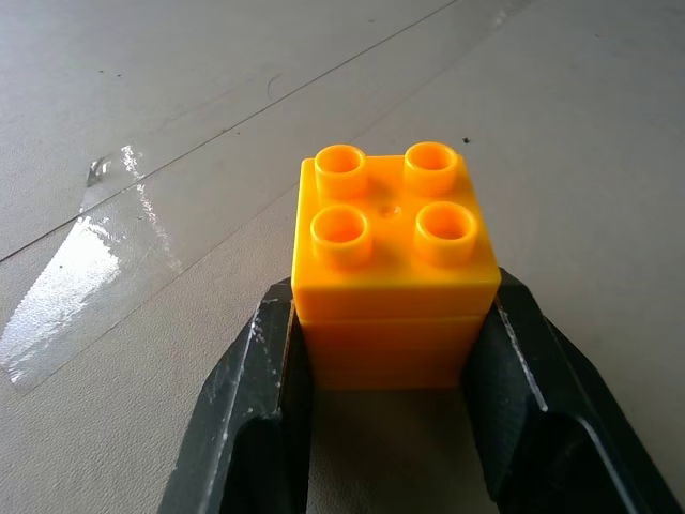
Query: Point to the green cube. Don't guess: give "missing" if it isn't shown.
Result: missing
